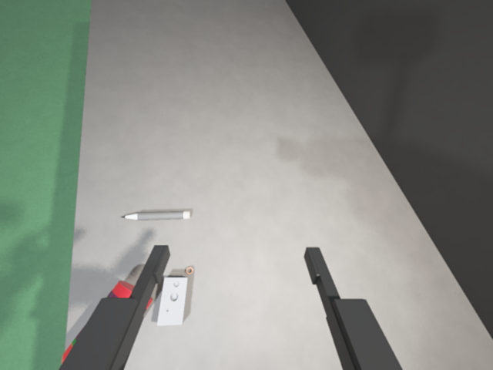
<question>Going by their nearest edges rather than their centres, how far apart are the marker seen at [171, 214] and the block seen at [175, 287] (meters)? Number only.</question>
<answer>0.117</answer>
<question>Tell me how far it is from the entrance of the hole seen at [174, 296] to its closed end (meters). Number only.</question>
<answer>0.006</answer>
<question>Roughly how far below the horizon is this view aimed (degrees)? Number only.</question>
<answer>62</answer>
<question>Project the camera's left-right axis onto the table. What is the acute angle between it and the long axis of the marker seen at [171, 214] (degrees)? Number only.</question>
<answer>6</answer>
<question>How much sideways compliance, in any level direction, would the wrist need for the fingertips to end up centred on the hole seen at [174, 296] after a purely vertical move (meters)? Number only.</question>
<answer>0.082</answer>
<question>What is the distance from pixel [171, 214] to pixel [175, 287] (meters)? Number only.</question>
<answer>0.145</answer>
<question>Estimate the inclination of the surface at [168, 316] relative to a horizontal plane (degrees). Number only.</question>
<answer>0</answer>
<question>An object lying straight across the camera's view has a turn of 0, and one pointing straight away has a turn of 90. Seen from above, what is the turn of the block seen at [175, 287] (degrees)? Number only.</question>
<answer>90</answer>
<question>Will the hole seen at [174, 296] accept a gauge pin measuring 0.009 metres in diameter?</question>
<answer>yes</answer>
